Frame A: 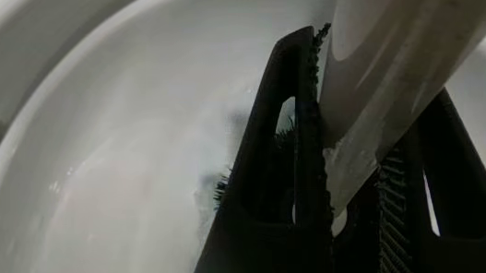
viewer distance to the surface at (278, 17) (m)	0.282
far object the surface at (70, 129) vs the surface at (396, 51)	surface at (70, 129)
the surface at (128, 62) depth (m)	0.278
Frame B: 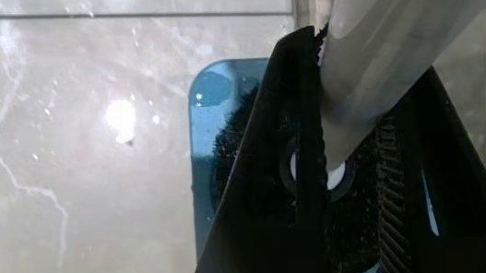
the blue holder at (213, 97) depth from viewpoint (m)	0.233
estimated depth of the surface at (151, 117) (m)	0.407
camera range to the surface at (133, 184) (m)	0.408
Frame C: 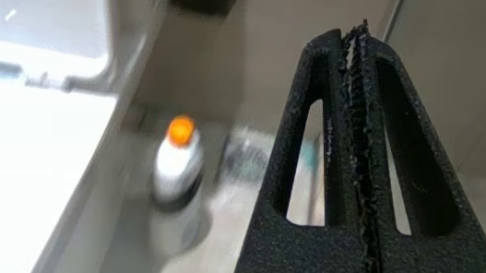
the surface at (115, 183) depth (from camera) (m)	0.950
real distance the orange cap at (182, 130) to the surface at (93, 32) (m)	0.260
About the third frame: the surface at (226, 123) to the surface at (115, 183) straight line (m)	0.237
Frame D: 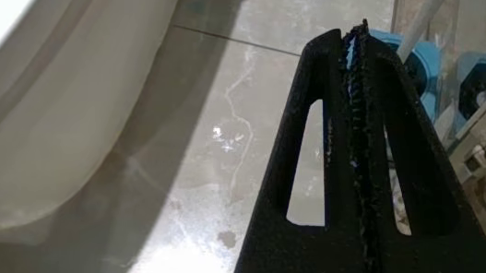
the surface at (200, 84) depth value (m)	0.792
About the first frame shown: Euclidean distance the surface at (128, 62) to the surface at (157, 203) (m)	0.091
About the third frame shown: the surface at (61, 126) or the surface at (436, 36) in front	surface at (61, 126)
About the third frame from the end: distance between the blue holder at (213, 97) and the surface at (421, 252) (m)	0.159
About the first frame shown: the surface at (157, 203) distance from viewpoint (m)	0.335
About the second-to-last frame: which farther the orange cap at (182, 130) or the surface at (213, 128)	surface at (213, 128)
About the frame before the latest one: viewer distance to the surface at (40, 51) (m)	0.552
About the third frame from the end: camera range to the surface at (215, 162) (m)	0.234
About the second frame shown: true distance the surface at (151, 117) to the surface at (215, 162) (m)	0.182
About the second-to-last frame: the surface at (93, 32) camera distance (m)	0.533
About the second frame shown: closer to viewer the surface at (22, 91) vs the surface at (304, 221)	surface at (304, 221)
